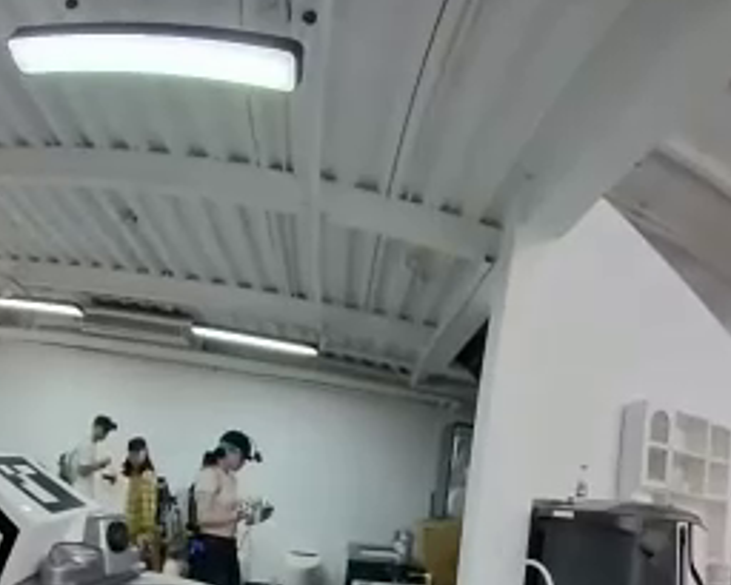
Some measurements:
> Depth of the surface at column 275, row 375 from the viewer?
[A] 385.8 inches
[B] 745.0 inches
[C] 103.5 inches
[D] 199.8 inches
[D]
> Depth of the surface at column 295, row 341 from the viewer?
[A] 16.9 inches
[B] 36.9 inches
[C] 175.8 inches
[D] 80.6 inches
[C]
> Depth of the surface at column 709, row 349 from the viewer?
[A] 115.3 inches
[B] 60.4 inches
[A]
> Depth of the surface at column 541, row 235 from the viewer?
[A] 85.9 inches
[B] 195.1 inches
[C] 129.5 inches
[A]
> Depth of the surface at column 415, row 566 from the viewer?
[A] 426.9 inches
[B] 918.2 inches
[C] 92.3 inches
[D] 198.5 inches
[C]
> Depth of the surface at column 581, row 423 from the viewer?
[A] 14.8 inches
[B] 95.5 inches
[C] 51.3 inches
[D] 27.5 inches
[B]
